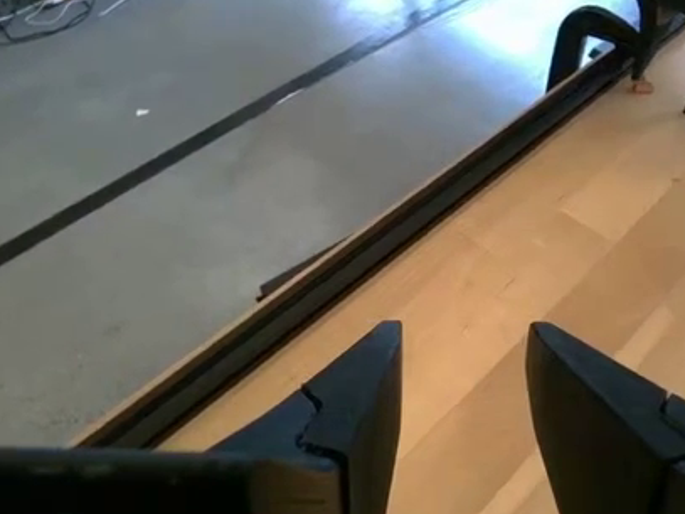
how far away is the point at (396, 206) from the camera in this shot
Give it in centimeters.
38.1
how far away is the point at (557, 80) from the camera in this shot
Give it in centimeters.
52.6
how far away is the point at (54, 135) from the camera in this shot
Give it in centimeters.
192.7
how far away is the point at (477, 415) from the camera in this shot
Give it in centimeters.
29.8
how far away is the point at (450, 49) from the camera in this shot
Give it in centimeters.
204.1
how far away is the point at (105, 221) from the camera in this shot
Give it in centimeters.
164.7
